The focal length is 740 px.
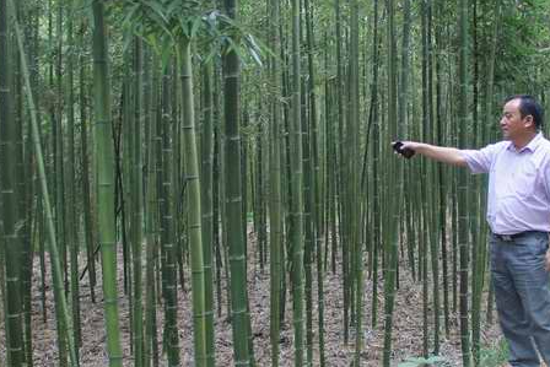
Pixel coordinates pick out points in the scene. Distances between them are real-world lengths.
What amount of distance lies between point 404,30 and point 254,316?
2.83 meters

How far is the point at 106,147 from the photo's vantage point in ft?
6.54

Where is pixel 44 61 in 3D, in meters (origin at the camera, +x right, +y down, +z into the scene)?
(-1.66, -0.88, 5.56)

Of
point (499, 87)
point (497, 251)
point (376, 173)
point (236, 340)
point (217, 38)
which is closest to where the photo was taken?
point (217, 38)

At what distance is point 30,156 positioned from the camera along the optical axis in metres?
5.19

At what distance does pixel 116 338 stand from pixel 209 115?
1.15 metres

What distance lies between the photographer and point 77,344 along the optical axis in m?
4.76

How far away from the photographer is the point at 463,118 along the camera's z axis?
4.15 m

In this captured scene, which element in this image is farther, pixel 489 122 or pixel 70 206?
pixel 70 206

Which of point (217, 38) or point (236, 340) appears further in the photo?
point (236, 340)

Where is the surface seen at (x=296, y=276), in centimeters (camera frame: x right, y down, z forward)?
(9, 41, 320)

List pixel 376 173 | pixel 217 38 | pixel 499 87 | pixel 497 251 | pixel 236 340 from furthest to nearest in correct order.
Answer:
pixel 499 87
pixel 376 173
pixel 497 251
pixel 236 340
pixel 217 38

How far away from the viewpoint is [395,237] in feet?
12.4

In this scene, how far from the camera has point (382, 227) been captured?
22.5 feet

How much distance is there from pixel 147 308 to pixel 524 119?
214 cm

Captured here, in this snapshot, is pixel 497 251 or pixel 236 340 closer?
pixel 236 340

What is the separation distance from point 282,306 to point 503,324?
6.28 ft

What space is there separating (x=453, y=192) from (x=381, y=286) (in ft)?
5.80

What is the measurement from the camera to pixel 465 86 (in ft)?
13.2

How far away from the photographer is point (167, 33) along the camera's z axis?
1928mm

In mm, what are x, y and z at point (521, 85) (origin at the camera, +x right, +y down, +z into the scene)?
(2002, -801, 5892)

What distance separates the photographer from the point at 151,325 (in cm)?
416

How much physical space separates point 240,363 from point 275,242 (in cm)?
99
